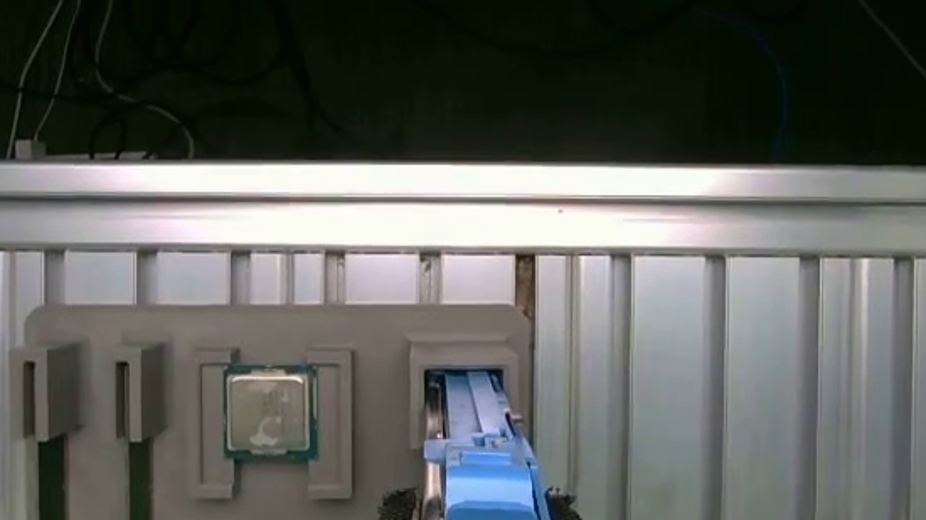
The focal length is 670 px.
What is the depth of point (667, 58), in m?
1.103
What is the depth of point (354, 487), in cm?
27.0
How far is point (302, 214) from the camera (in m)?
0.279
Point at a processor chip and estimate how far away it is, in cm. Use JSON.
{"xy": [268, 397], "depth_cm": 25.9}
